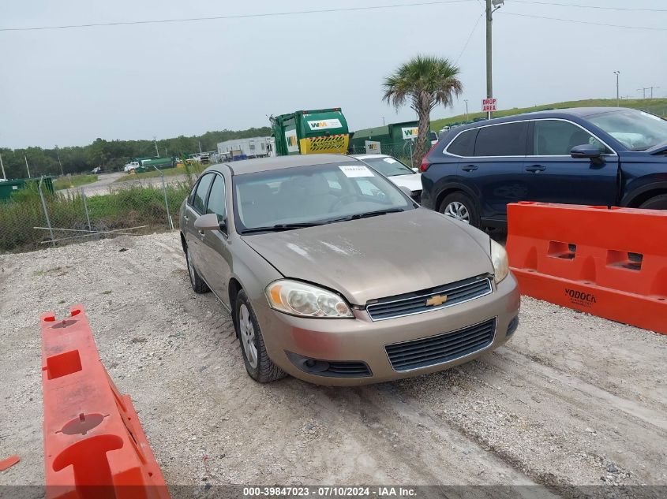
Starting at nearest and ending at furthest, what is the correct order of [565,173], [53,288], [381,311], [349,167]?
[381,311]
[349,167]
[565,173]
[53,288]

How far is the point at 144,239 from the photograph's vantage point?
12000 mm

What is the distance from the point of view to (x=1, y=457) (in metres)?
3.24

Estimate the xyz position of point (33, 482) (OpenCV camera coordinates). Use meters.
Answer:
(-1.75, 1.36, 2.96)

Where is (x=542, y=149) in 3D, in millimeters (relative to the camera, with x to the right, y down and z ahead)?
(2634, -1262, 6375)

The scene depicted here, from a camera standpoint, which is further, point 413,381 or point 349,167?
point 349,167

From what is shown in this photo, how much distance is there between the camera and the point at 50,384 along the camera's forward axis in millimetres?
2307

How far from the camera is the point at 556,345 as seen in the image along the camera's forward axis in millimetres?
4121

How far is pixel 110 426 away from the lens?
6.38 ft

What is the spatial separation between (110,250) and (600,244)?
957 centimetres

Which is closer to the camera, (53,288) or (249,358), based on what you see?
(249,358)

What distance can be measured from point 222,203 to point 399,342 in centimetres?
227

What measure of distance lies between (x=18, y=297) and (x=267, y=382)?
18.7ft

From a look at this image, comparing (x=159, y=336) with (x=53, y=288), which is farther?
(x=53, y=288)

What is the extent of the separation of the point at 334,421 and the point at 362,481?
0.63 meters

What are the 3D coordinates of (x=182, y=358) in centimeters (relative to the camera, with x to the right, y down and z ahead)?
(-137, 99, 459)

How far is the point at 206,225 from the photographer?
166 inches

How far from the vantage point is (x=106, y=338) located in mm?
5309

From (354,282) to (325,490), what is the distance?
3.85ft

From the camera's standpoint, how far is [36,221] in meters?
12.6

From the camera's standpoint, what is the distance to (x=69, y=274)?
879cm

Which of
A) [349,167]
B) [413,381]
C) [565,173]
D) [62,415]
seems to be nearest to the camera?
[62,415]

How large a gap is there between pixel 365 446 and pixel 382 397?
569 mm
